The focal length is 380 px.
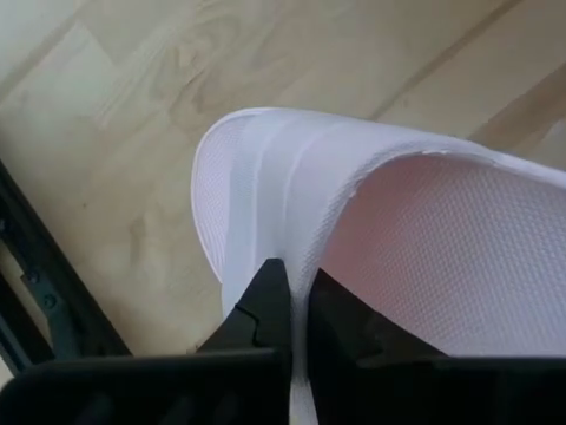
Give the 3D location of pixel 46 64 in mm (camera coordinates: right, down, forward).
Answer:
(-174, -109, 270)

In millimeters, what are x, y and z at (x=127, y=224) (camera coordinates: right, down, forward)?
(-110, 9, 264)

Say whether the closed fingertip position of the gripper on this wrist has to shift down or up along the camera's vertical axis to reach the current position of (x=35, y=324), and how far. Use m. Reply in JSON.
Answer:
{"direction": "down", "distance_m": 0.061}

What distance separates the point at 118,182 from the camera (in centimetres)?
26.3

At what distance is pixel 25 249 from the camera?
0.259 m

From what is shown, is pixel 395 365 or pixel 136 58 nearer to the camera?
pixel 395 365

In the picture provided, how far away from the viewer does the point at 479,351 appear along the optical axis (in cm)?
12.5

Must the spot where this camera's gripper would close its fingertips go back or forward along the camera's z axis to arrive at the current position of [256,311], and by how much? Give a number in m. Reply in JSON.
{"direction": "back", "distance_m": 0.036}

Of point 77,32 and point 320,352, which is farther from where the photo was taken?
point 77,32

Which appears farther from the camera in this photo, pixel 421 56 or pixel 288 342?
pixel 421 56

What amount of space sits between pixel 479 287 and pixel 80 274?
0.260 meters

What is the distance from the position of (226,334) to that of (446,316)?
90 mm

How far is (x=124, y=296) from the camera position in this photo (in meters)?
0.267

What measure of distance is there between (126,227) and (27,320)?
0.100m

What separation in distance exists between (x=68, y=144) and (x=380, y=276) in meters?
0.245

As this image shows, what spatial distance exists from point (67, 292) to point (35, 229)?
5.1 centimetres

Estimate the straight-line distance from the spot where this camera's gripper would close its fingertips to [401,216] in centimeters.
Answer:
4.2

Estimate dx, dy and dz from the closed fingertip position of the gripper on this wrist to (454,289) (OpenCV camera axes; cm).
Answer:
(5.1, 0.5, 1.6)

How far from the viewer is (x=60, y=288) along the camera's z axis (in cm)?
25.6

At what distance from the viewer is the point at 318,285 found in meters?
0.089

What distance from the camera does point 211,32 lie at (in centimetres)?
24.8

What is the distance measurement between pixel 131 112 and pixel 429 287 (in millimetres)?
223

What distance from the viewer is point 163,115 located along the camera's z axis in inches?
10.07

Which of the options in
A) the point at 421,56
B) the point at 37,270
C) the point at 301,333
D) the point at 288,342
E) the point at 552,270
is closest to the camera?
the point at 288,342

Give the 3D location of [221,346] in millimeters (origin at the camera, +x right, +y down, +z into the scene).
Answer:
(-10, 21, 60)

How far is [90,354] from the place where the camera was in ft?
0.820

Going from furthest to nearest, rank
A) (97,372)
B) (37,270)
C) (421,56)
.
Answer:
(37,270) → (421,56) → (97,372)
